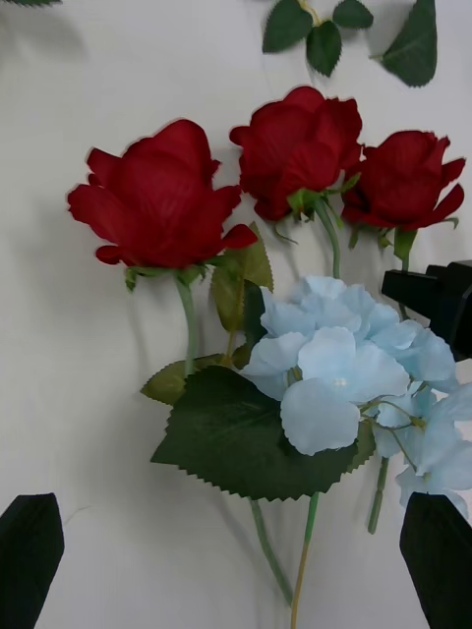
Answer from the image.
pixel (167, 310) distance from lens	24cm
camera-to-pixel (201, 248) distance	19cm
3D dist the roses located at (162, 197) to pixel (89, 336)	10cm
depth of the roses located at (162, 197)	18cm
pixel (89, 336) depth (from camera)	22cm
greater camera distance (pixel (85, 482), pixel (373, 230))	pixel (373, 230)
